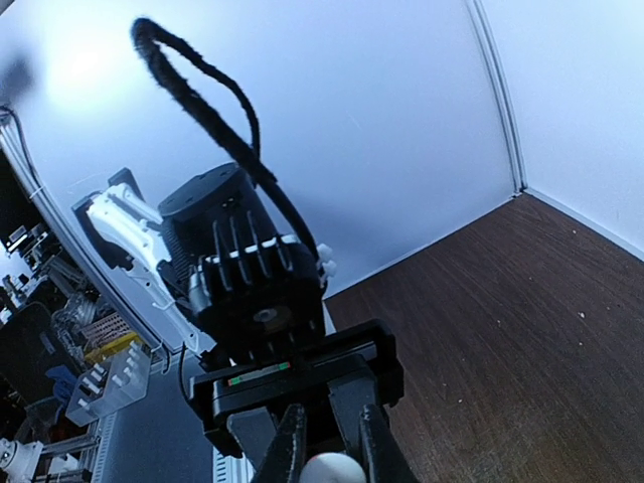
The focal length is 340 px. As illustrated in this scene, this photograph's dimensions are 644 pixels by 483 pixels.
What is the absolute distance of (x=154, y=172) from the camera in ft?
1.997

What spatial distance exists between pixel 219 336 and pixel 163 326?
790 millimetres

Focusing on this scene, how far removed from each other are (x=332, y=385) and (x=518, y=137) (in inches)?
31.55

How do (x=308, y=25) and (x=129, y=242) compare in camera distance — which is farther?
(x=308, y=25)

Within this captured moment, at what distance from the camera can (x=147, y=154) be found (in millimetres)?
591

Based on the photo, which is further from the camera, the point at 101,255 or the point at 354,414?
the point at 101,255

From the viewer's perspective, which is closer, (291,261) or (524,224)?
(291,261)

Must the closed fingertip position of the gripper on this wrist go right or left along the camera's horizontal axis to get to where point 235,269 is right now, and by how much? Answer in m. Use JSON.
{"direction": "left", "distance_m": 0.024}

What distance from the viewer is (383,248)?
0.786 meters

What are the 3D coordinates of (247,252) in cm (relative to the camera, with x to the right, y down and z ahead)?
(-2.0, 0.3, 8.3)

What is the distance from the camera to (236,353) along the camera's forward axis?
103mm

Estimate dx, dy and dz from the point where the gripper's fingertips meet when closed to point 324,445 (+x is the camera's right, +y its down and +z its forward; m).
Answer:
(-0.003, 0.046, 0.053)

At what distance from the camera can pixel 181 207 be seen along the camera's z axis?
0.187m

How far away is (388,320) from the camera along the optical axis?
0.613 meters

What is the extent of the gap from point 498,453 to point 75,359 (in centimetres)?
108.1

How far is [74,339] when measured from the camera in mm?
822

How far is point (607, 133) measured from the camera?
1.432 ft

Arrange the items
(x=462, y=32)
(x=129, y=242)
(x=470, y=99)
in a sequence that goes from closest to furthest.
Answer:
(x=129, y=242)
(x=462, y=32)
(x=470, y=99)

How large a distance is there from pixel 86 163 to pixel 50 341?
951 mm

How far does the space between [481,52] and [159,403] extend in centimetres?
108.3

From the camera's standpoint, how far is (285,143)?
644mm

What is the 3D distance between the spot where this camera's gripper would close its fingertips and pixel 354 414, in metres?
0.034

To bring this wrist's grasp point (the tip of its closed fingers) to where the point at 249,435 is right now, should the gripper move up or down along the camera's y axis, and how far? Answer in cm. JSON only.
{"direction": "down", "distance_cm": 2.3}

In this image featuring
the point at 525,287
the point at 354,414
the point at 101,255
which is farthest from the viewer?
the point at 525,287

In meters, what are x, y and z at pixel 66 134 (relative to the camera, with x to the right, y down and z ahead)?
(-0.523, -0.211, 0.527)

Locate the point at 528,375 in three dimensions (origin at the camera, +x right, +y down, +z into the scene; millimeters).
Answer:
(286, 193, 398)

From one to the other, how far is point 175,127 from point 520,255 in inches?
27.75
